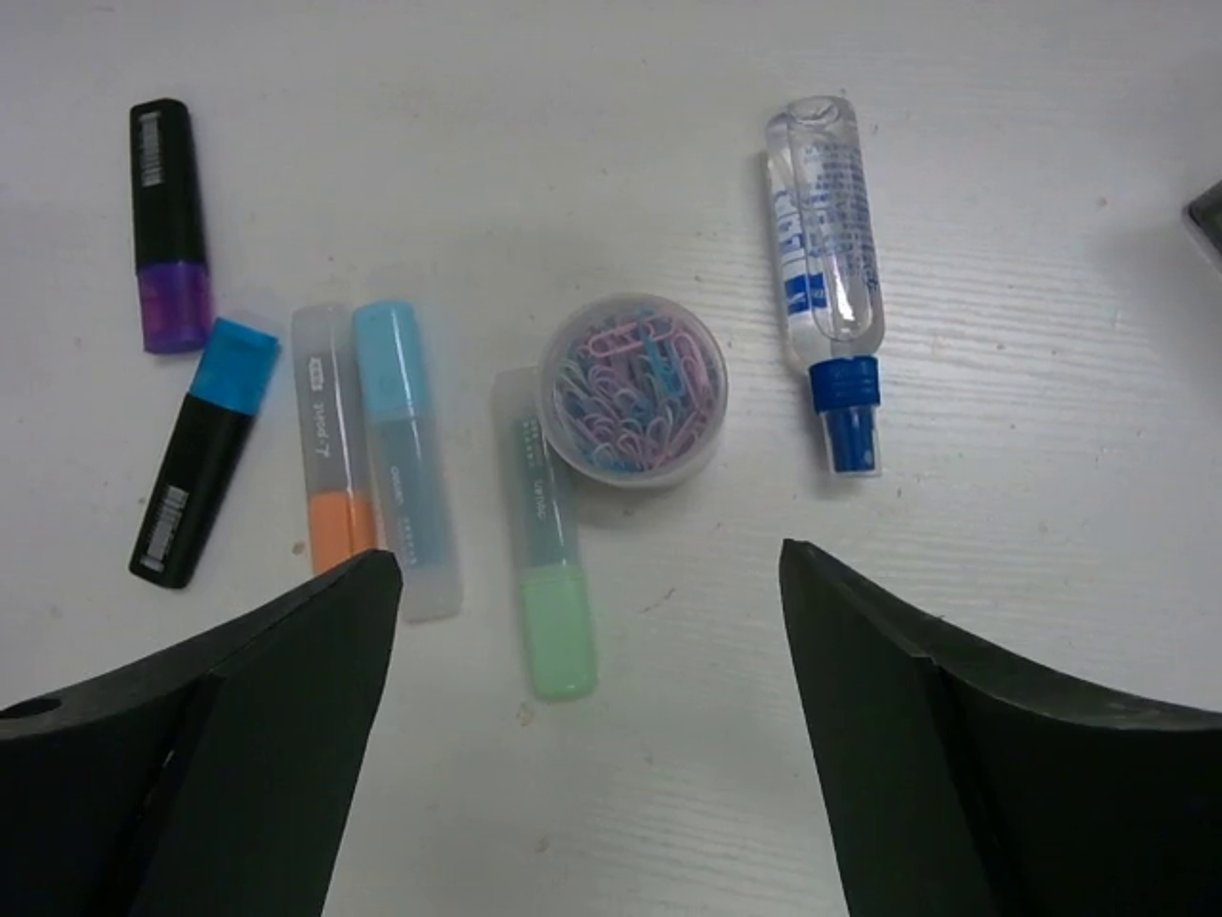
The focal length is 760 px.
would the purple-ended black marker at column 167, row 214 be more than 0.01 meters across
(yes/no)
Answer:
Yes
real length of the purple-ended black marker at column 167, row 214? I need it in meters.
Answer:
0.104 meters
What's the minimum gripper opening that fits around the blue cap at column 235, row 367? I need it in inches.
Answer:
1.0 inches
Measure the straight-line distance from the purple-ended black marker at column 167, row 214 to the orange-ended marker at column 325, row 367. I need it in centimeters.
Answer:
9.2 centimeters
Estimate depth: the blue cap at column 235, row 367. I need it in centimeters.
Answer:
28.4 centimeters
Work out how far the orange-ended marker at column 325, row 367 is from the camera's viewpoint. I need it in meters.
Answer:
0.283 meters
